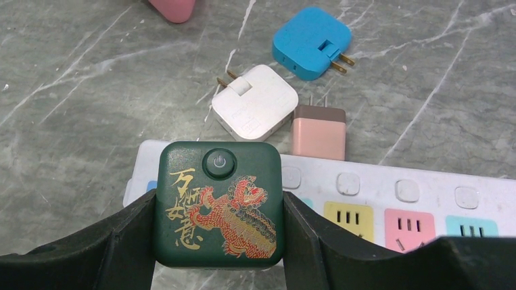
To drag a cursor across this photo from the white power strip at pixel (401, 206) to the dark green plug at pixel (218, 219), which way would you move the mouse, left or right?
left

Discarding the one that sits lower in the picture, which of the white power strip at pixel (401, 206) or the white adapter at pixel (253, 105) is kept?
the white adapter

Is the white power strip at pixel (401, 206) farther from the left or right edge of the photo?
left

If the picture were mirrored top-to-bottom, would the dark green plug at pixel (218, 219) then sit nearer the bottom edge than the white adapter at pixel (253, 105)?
no

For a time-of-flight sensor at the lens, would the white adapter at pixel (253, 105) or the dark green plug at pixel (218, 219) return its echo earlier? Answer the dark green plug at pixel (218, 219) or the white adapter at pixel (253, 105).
the dark green plug

